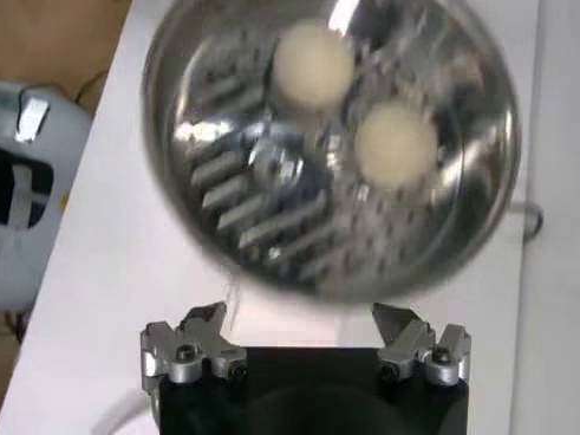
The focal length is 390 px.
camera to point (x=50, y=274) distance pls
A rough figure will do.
about 44 cm
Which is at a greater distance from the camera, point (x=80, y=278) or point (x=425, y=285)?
point (x=80, y=278)
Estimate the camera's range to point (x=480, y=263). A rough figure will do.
about 52 cm
